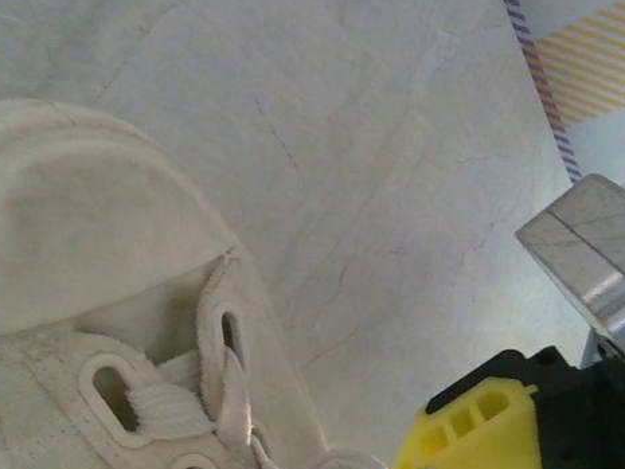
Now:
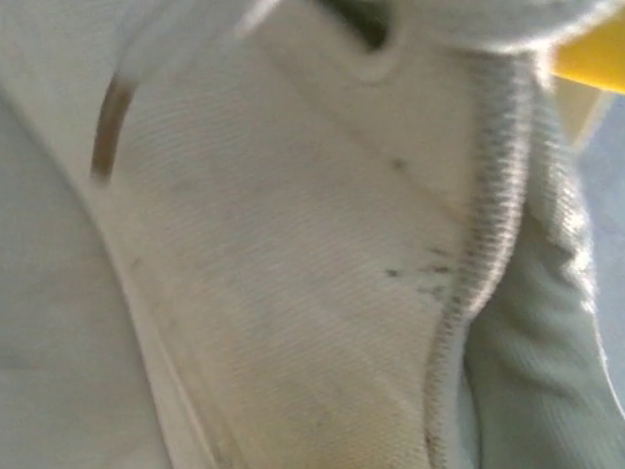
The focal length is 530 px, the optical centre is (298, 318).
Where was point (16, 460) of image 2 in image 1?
out of view
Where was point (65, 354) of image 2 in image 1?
out of view
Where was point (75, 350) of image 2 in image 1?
out of view
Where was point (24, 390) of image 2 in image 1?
out of view
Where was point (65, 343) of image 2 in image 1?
out of view
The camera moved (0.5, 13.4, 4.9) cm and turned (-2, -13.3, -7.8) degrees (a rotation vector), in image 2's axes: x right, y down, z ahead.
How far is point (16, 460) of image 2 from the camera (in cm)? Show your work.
Match in image 1: out of view, so can't triangulate
Depth ~ 11.3 cm
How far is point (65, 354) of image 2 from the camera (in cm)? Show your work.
Match in image 1: out of view, so can't triangulate
Depth ~ 11.8 cm
